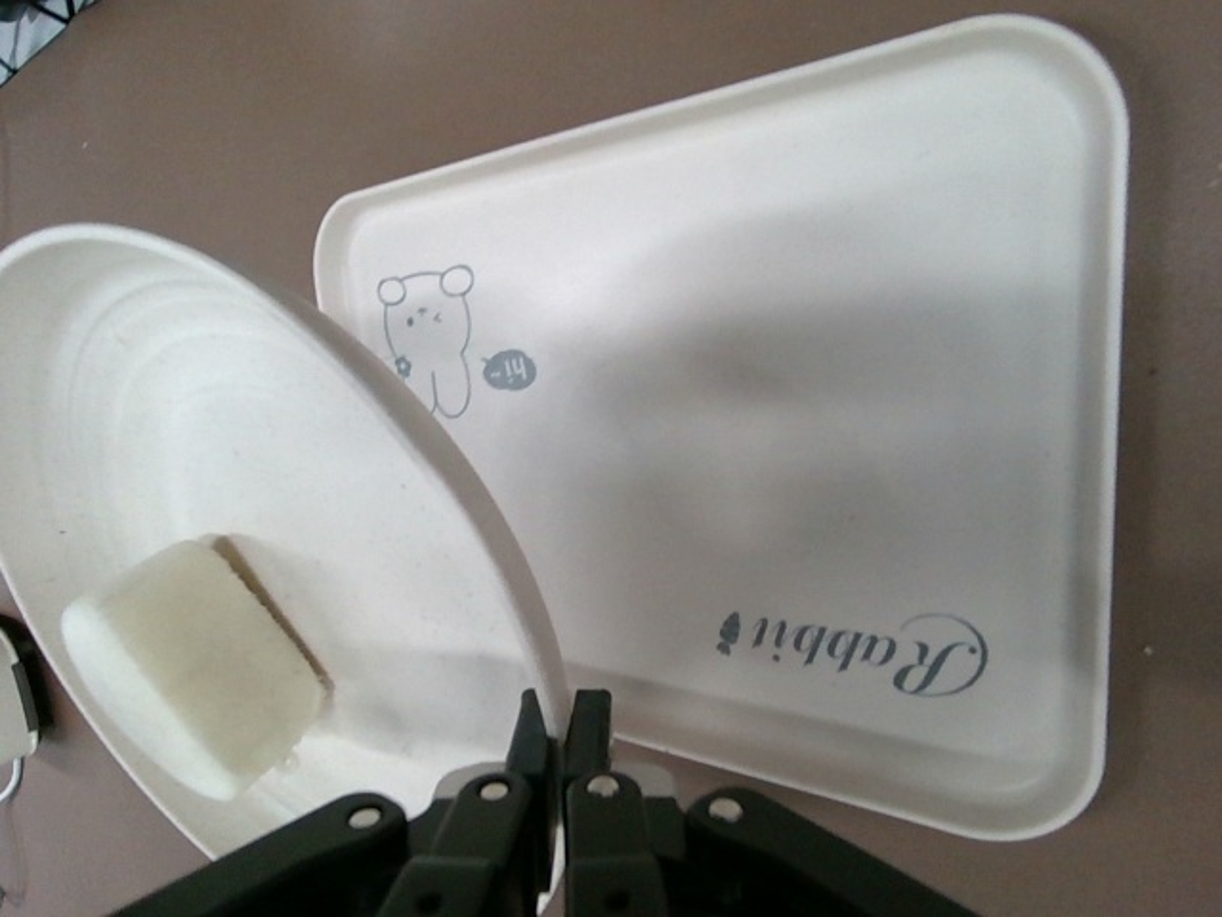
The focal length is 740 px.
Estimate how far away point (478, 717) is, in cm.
18.1
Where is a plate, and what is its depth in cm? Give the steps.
Pixel: (766, 344)
Edge pixels: (700, 756), (725, 88)
Size in the image = √((725 - 700)² + (756 - 88)²) = 668 px
Physical size ≈ 22.4 cm
Depth = focal length × physical size / size in the image = 740 × 22.4 / 668 = 24.8 cm
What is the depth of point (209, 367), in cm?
17.9
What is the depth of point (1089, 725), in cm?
19.7
